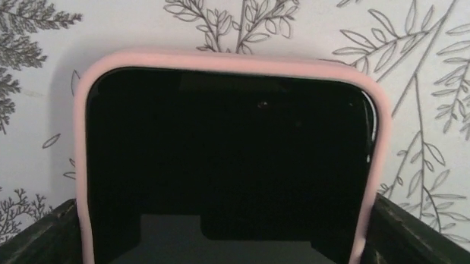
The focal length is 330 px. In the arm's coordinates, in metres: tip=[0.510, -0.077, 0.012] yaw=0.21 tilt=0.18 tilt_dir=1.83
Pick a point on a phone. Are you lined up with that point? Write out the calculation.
Phone: at (230, 141)
Spot straight below the gripper: (221, 213)
Error right in the image: about 0.003 m
Error up in the image: about 0.025 m
Image right, in the arm's axes = (cos(yaw), sin(yaw)) = (cos(0.21), sin(0.21)) = (0.978, 0.208)
Image up, in the arm's axes = (-sin(yaw), cos(yaw)) = (-0.208, 0.978)
Move = error right * image right + error up * image up = 0.003 * (0.978, 0.208) + 0.025 * (-0.208, 0.978) = (-0.002, 0.025) m
Goal = tip + move = (0.510, -0.077) + (-0.002, 0.025) = (0.508, -0.052) m
Length of the move = sqrt((-0.002)^2 + 0.025^2) = 0.025 m
Lined up (within 0.02 m)? 0.025 >= 0.02, so no
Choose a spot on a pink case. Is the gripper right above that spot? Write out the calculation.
Pink case: at (145, 58)
Spot straight below the gripper: (221, 213)
Error right in the image: about -0.017 m
Error up in the image: about 0.046 m
Image right, in the arm's axes = (cos(yaw), sin(yaw)) = (cos(0.21), sin(0.21)) = (0.978, 0.208)
Image up, in the arm's axes = (-sin(yaw), cos(yaw)) = (-0.208, 0.978)
Move = error right * image right + error up * image up = -0.017 * (0.978, 0.208) + 0.046 * (-0.208, 0.978) = (-0.026, 0.041) m
Goal = tip + move = (0.510, -0.077) + (-0.026, 0.041) = (0.484, -0.036) m
Length of the move = sqrt((-0.026)^2 + 0.041^2) = 0.049 m
Lined up (within 0.02 m)? 0.049 >= 0.02, so no
